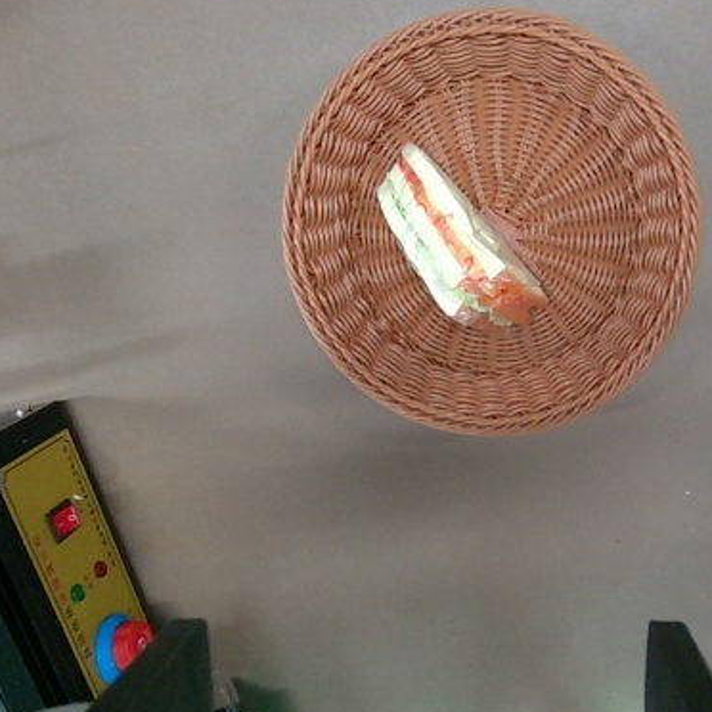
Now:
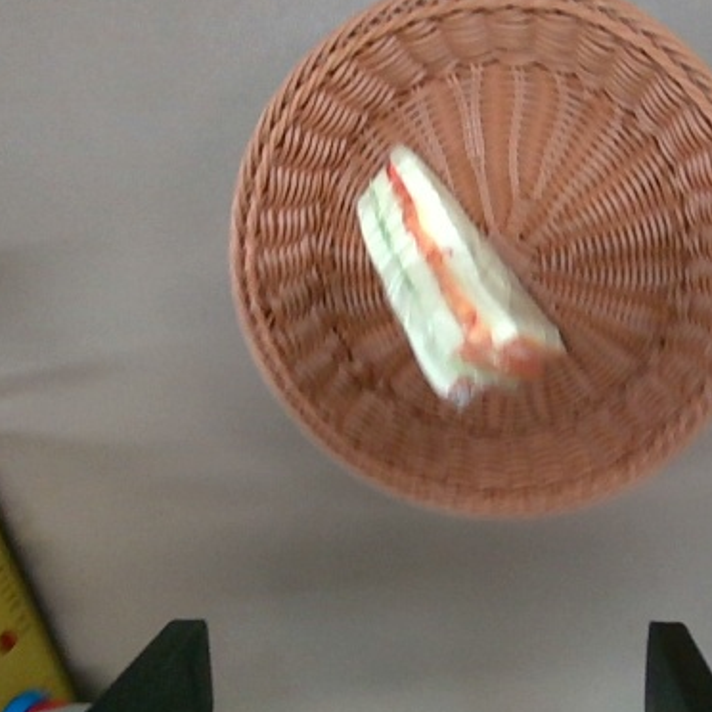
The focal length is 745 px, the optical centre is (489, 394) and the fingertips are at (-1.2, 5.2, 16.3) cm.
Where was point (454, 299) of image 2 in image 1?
[456, 247]
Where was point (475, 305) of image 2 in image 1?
[472, 250]
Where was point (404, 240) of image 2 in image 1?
[416, 211]
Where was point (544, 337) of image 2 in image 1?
[529, 284]
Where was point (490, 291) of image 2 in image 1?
[484, 243]
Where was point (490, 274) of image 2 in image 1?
[483, 234]
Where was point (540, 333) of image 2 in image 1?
[525, 280]
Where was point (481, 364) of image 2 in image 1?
[479, 294]
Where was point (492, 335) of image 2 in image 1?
[486, 272]
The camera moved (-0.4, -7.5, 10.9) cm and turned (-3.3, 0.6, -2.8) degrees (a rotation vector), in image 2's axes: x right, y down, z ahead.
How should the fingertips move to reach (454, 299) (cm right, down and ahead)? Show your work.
In image 1: (456, 247)
Lens distortion: small
Without the rotation = (456, 247) rotated by (3.3, -0.6, 2.8) degrees = (456, 200)
Shift in y = 200 − 299 = -99 px
Pixels from centre = 200 − 394 = -194 px
Depth = (focal length × move down − pixels from centre × move ahead) / shift = (745 × (-7.5) − (-194) × 10.9) / (-99) = (-5587.5 − (-2114.6)) / (-99) = -3472.9 / (-99) = 35.1 cm
Right of the camera = (x − centre x) × depth / focal length = (454 − 489) × 35.1 / 745 = -1.6 cm
Down from the camera = (y − centre y) × depth / focal length = (299 − 394) × 35.1 / 745 = -4.5 cm
From the fingertips = (right, down, depth) − fingertips = (-1.6, -4.5, 35.1) − (-1.2, 5.2, 16.3) = (-0.4, -9.7, 18.8) cm
Between the fingers? no
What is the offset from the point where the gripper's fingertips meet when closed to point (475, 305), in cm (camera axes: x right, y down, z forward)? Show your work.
In image 1: (472, 250)
Lens distortion: small
Without the rotation = (472, 250) rotated by (3.3, -0.6, 2.8) degrees = (472, 204)
Shift in y = 204 − 305 = -101 px
Pixels from centre = 204 − 394 = -190 px
Depth = (focal length × move down − pixels from centre × move ahead) / shift = (745 × (-7.5) − (-190) × 10.9) / (-101) = (-5587.5 − (-2071)) / (-101) = -3516.5 / (-101) = 34.8 cm
Right of the camera = (x − centre x) × depth / focal length = (475 − 489) × 34.8 / 745 = -0.7 cm
Down from the camera = (y − centre y) × depth / focal length = (305 − 394) × 34.8 / 745 = -4.2 cm
From the fingertips = (right, down, depth) − fingertips = (-0.7, -4.2, 34.8) − (-1.2, 5.2, 16.3) = (0.5, -9.4, 18.5) cm
Between the fingers? no
